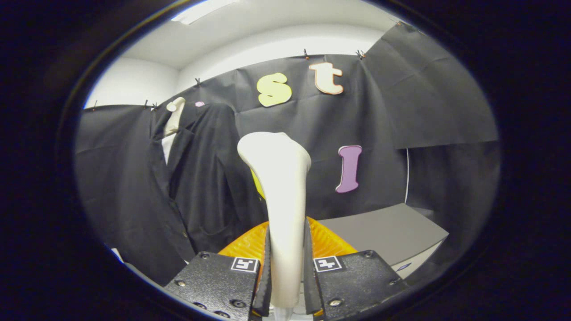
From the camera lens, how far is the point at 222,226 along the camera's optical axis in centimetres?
29.6

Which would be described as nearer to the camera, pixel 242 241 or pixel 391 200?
pixel 242 241

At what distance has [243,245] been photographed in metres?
0.090

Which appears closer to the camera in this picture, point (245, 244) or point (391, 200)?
point (245, 244)

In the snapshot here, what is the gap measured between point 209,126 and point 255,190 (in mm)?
229

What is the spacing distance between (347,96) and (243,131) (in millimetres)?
618

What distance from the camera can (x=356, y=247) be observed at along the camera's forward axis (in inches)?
11.67

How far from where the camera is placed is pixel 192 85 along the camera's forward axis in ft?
2.580

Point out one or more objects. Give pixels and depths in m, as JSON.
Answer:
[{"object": "suit jacket", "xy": [200, 178], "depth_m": 0.308}, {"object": "garment steamer", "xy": [281, 196], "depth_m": 0.130}, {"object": "grey box", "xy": [392, 232], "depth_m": 0.306}]

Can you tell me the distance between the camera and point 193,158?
31.4 centimetres

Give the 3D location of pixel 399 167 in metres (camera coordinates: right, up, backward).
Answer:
(0.623, -0.007, -0.657)

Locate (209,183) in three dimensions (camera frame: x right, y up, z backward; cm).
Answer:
(-18.7, -4.6, -30.5)

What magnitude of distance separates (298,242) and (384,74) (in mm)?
928

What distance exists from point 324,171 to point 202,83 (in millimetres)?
1117

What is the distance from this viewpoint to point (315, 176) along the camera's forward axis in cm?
74.7

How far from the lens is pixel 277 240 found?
0.113m

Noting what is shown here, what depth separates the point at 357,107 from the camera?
69.1 centimetres

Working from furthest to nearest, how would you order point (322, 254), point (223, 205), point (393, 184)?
point (393, 184) > point (223, 205) > point (322, 254)
